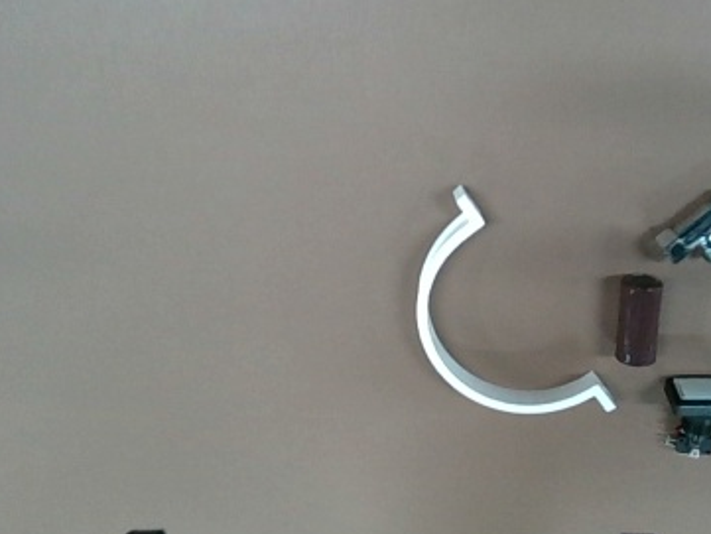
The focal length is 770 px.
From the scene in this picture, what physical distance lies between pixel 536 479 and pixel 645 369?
125 millimetres

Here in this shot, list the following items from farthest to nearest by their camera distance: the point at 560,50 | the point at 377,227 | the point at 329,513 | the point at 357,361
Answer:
the point at 329,513 → the point at 357,361 → the point at 377,227 → the point at 560,50

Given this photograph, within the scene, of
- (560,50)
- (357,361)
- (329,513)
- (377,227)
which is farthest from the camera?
(329,513)

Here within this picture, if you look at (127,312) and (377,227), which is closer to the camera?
(377,227)

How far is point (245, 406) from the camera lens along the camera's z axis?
1.969 feet

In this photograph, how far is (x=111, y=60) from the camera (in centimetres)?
52.5

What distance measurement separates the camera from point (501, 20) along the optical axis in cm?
48.6

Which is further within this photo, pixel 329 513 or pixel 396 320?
pixel 329 513

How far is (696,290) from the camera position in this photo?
52.9 centimetres

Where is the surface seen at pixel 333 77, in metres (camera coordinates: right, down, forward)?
(-0.013, -0.124, 0.511)

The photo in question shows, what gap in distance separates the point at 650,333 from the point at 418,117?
22.1 cm

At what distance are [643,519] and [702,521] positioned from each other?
1.93 inches

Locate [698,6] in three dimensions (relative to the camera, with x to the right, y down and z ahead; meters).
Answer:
(0.218, -0.166, 0.469)

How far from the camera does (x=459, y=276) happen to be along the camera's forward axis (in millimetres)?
547

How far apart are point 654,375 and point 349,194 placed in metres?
0.265

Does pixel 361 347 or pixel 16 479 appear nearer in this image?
pixel 361 347

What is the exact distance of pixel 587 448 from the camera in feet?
1.902

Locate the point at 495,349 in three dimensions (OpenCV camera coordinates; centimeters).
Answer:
(10.5, 6.2, 56.2)

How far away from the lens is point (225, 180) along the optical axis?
543mm

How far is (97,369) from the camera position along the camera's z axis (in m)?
0.603

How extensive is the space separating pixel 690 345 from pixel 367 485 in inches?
10.83

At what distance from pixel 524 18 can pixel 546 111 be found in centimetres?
6.1

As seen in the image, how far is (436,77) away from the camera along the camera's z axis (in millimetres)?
503
